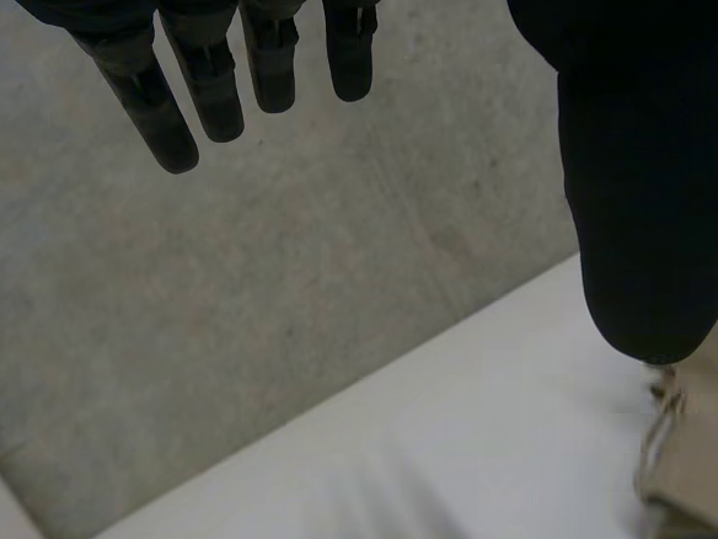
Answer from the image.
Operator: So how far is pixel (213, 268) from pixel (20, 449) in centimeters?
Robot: 28.7 cm
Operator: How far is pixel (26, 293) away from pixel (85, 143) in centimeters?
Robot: 17.0 cm
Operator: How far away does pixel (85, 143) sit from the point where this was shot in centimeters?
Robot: 51.1 cm
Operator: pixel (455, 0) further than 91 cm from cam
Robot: no
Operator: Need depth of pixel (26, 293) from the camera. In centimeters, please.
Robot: 51.1 cm
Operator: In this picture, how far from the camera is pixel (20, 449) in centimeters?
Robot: 52.9 cm
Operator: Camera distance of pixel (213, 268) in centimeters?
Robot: 57.5 cm
